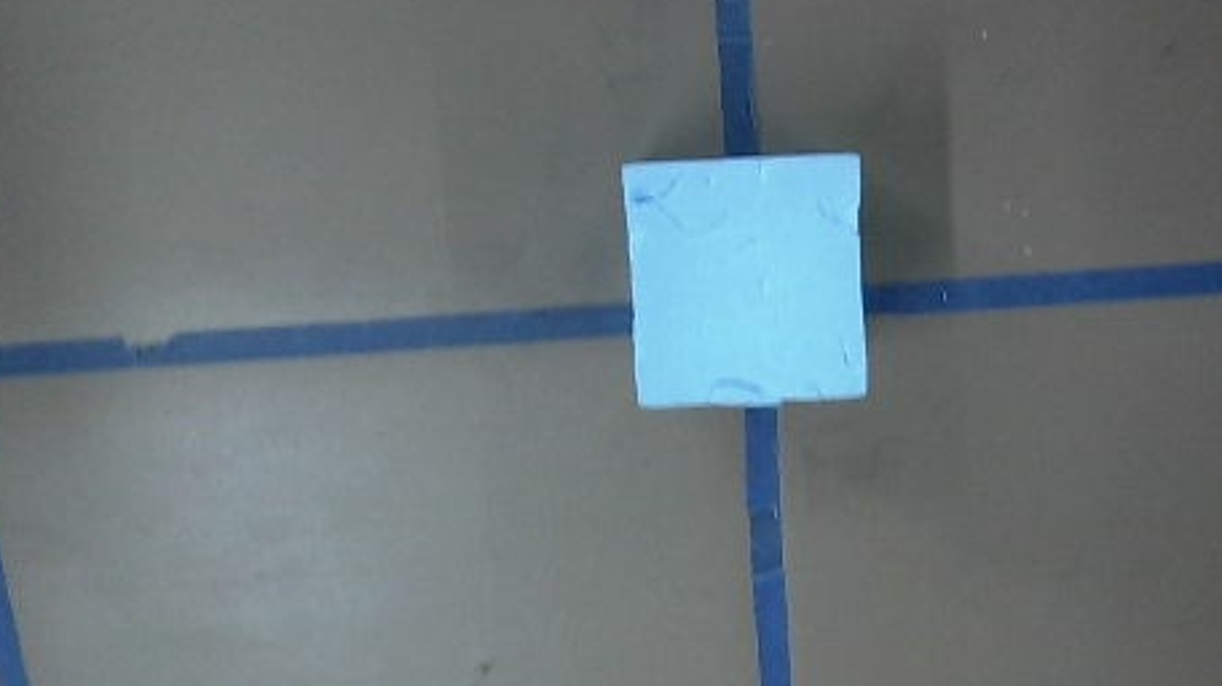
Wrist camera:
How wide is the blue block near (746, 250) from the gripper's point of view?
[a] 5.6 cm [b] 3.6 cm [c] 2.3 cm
[a] 5.6 cm
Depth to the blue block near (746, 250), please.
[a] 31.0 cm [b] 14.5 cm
[a] 31.0 cm
